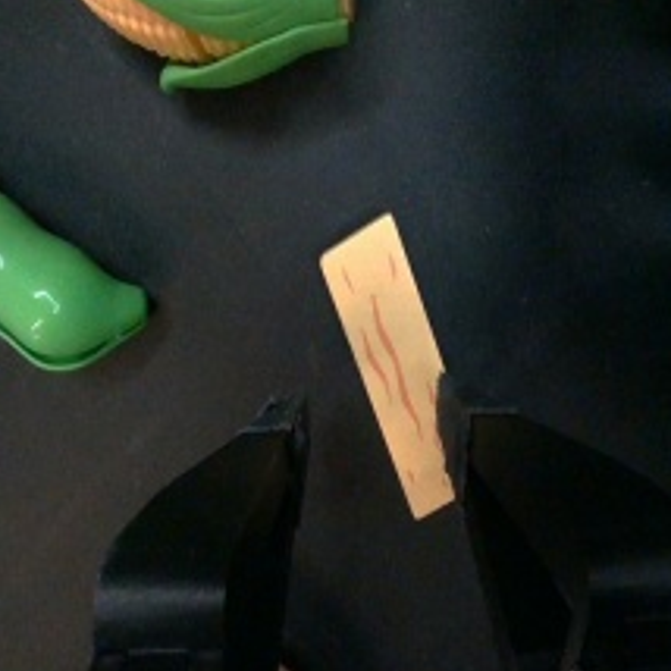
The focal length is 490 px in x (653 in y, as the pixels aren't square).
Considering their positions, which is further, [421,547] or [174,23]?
[421,547]

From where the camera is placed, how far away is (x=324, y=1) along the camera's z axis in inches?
4.91

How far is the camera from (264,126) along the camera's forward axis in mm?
157

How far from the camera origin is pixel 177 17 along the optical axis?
12.4 centimetres

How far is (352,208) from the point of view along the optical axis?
160 millimetres

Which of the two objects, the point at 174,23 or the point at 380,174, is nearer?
the point at 174,23

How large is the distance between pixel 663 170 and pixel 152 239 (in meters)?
0.167

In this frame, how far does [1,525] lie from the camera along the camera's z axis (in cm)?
18.0

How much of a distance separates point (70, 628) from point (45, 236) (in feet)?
0.362

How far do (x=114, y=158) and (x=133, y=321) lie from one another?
40 mm

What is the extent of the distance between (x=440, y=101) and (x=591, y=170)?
5.1cm

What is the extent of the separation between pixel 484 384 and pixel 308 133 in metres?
0.085

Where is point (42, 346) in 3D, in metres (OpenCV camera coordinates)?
(-0.087, 0.002, 0.147)

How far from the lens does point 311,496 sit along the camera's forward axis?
174mm

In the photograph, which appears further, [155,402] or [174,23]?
[155,402]

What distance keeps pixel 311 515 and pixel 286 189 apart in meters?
0.085

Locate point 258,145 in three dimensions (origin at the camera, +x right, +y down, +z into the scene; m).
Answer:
(-0.024, -0.045, 0.158)

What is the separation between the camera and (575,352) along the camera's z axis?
0.164 m

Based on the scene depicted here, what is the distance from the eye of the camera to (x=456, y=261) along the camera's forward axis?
6.34 inches

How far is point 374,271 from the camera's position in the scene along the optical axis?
0.162 meters

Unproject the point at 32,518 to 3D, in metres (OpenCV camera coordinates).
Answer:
(-0.109, 0.050, 0.179)
